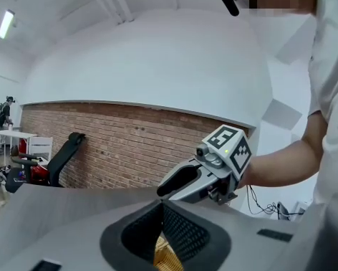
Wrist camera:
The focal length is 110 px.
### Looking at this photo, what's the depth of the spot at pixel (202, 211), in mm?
I'd estimate 76mm.

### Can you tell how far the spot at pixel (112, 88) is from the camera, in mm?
About 1071mm from the camera.

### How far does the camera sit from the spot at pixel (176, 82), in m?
Its depth is about 1.00m.

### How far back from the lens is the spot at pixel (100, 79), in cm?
Around 111cm.

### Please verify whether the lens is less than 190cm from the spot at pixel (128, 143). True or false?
True.

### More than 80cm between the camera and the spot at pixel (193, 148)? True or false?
True.

